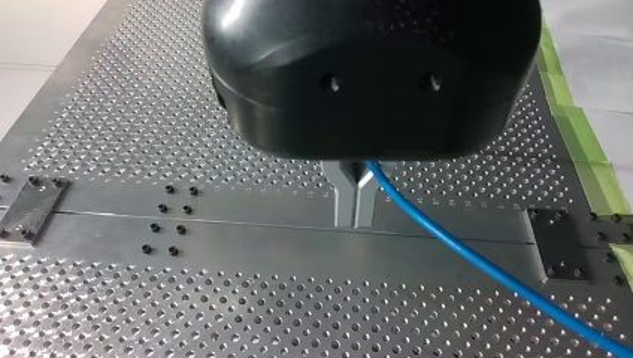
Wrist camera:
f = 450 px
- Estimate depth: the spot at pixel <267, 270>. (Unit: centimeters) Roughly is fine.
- 50 cm
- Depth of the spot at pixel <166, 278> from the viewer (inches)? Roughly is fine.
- 19 in
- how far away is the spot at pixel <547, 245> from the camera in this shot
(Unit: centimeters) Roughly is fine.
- 53 cm
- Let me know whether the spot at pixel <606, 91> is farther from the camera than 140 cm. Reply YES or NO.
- NO
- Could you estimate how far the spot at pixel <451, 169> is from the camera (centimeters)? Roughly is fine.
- 61 cm
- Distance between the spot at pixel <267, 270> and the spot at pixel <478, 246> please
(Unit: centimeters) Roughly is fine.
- 25 cm
